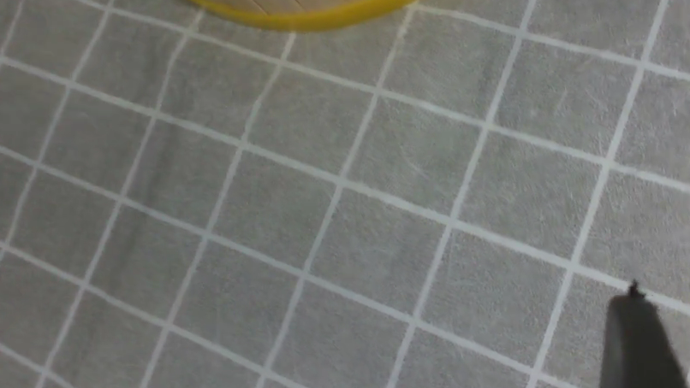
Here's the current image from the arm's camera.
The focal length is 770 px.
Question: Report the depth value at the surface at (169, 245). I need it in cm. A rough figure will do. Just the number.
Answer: 34

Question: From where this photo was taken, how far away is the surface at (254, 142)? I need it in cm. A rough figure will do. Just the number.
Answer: 33

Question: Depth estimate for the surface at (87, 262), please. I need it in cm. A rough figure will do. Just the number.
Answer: 35

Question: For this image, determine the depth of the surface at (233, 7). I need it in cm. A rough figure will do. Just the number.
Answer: 33

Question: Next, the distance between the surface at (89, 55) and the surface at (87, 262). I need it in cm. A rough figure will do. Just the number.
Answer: 10

